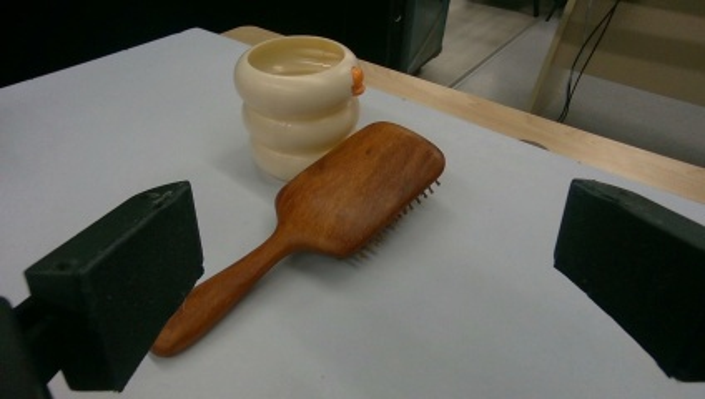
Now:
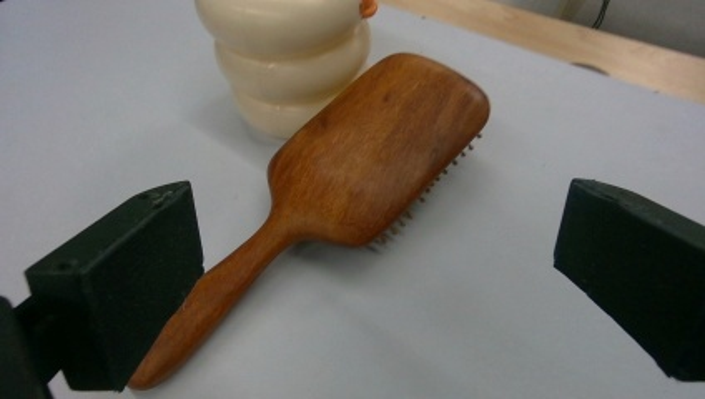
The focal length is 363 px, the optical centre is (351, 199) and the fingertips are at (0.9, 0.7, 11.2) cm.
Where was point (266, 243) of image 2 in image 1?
[272, 249]
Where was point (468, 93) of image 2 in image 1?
[428, 151]
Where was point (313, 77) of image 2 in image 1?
[315, 134]
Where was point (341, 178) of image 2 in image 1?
[331, 205]
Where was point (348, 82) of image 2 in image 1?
[340, 140]
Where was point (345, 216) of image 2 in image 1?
[332, 232]
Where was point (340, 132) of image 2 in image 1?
[332, 173]
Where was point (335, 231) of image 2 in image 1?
[324, 243]
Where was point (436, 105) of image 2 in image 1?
[405, 157]
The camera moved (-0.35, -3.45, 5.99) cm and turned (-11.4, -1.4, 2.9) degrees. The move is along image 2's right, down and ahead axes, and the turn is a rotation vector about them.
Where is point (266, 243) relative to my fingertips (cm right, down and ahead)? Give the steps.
Same point in image 1: (272, 249)
Lens distortion: small
With the camera's turn undone = (272, 249) rotated by (11.4, 1.4, -2.9) degrees = (283, 180)
Parallax in y = 180 - 243 = -63 px
Pixels from centre = 180 - 199 = -19 px
Depth = (focal length * move down - pixels from centre * move ahead) / parallax = (363 * (-3.45) - (-19) * 5.99) / (-63) = (-1252.35 - (-113.81)) / (-63) = -1138.54 / (-63) = 18.1 cm
Right of the camera = (x - centre x) * depth / focal length = (266 - 351) * 18.1 / 363 = -4.2 cm
Down from the camera = (y - centre y) * depth / focal length = (243 - 199) * 18.1 / 363 = 2.2 cm
Offset = (right, down, depth) - fingertips = (-4.2, 2.2, 18.1) - (0.9, 0.7, 11.2) = (-5.1, 1.5, 6.9) cm
Between the fingers? no
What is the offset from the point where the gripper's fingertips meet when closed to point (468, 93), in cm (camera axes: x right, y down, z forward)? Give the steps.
Same point in image 1: (428, 151)
Lens distortion: small
With the camera's turn undone = (428, 151) rotated by (11.4, 1.4, -2.9) degrees = (437, 70)
Parallax in x = 437 - 468 = -31 px
Pixels from centre = 437 - 351 = 86 px
Depth = (focal length * move right - pixels from centre * move ahead) / parallax = (363 * (-0.35) - 86 * 5.99) / (-31) = (-127.05 - 515.14) / (-31) = -642.19 / (-31) = 20.7 cm
Right of the camera = (x - centre x) * depth / focal length = (468 - 351) * 20.7 / 363 = 6.7 cm
Down from the camera = (y - centre y) * depth / focal length = (93 - 199) * 20.7 / 363 = -6.0 cm
Offset = (right, down, depth) - fingertips = (6.7, -6.0, 20.7) - (0.9, 0.7, 11.2) = (5.8, -6.7, 9.5) cm
Between the fingers? no
